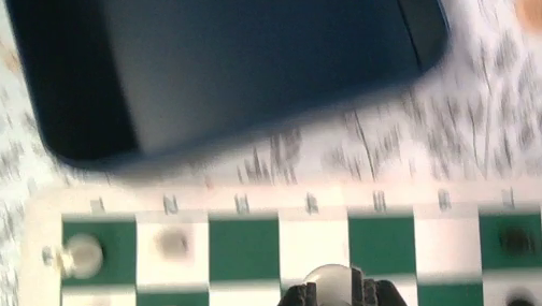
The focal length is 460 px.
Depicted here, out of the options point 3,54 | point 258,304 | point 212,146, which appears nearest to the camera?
point 212,146

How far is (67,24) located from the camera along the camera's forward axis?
0.265 m

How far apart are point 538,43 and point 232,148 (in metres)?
0.190

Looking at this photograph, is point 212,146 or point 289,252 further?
point 289,252

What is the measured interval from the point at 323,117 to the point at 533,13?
144 mm

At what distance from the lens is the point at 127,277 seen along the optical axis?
251 mm

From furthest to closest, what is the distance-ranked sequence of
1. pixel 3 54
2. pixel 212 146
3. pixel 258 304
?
pixel 3 54 → pixel 258 304 → pixel 212 146

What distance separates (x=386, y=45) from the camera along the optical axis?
256 millimetres

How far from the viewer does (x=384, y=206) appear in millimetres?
248

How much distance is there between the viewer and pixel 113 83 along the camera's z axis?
261mm

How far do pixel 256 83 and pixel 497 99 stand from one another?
13.9 centimetres

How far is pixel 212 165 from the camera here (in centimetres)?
25.5

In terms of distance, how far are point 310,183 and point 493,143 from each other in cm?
10.8

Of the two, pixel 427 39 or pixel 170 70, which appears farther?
pixel 170 70

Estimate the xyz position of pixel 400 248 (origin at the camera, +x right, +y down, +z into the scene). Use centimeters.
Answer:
(7.1, 5.2, 24.6)

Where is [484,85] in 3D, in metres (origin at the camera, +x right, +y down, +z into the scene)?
(0.125, -0.040, 0.255)

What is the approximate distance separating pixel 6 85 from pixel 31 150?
0.126 feet

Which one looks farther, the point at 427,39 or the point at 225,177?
the point at 225,177

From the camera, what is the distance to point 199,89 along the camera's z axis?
0.258 metres

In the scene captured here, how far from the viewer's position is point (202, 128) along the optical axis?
0.256 m

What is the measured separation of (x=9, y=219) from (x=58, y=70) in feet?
0.274

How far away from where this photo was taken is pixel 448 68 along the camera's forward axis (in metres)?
0.257

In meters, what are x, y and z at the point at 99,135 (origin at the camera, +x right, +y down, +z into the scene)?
(-0.088, -0.009, 0.255)
